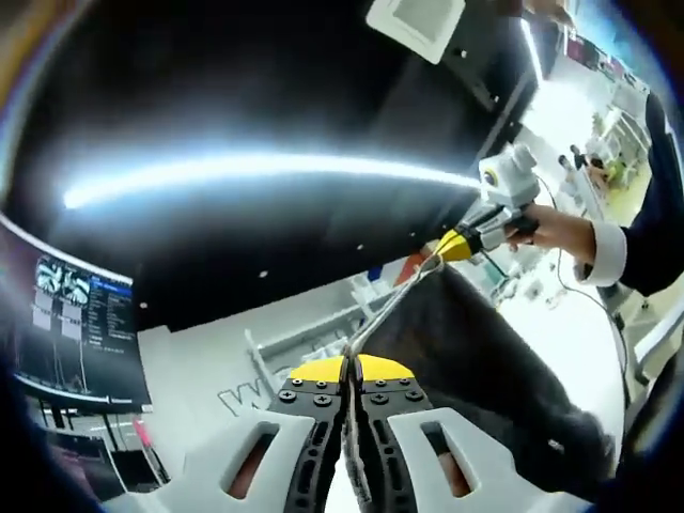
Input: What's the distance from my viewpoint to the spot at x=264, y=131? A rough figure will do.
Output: ~1.8 m.
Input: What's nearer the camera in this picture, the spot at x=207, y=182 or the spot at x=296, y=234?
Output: The spot at x=207, y=182.
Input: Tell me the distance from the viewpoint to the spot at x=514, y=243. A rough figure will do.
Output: ~0.3 m.
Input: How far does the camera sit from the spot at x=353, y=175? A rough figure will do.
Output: ~2.7 m.
